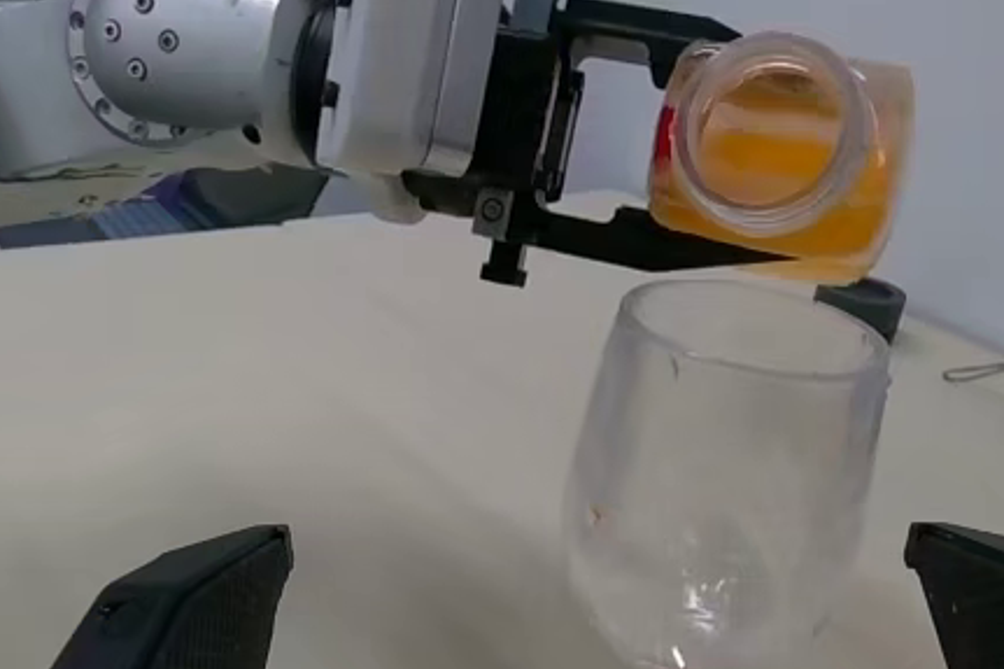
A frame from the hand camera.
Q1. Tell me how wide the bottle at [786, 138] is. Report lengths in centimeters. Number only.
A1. 5.7

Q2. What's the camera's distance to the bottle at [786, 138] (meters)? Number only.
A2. 0.206

